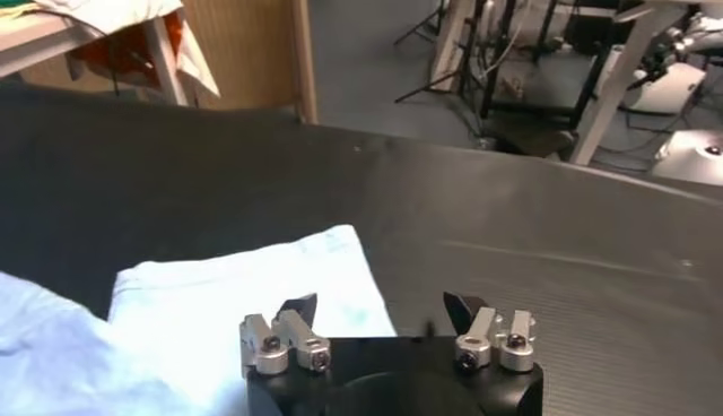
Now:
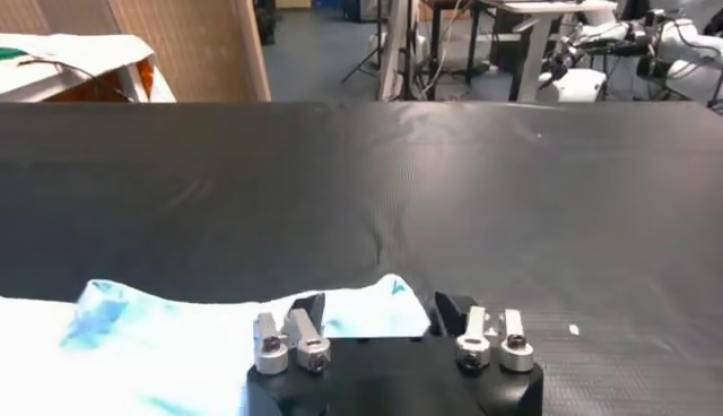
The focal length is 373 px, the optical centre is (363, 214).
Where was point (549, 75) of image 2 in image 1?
[643, 73]
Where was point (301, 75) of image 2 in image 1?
[351, 31]
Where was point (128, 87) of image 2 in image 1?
[152, 44]
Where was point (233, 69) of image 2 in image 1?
[277, 24]
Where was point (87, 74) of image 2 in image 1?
[99, 31]
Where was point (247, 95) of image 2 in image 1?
[290, 54]
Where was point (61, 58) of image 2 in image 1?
[71, 9]
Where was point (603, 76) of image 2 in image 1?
[702, 74]
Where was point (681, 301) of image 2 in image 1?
out of view
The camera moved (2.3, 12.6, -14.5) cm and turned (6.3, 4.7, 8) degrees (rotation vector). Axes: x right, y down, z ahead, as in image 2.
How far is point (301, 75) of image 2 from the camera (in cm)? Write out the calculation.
In image 1: (351, 31)
Lens distortion: small
With the camera's turn undone = (351, 31) rotated by (-6.3, -4.7, -8) degrees = (300, 83)
Disparity in y = 83 - 75 = 8 px, too small to triangulate
Depth ~ 341.1 cm
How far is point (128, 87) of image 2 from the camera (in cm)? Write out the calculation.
In image 1: (152, 44)
Lens distortion: small
With the camera's turn undone = (152, 44) rotated by (-6.3, -4.7, -8) degrees = (100, 117)
Disparity in y = 117 - 87 = 30 px
Pixels from centre = 117 - 214 = -97 px
Depth = (focal length * move down - pixels from centre * move ahead) / disparity = (373 * 12.6 - (-97) * (-14.5)) / 30 = (4699.8 - 1406.5) / 30 = 3293.3 / 30 = 109.8 cm
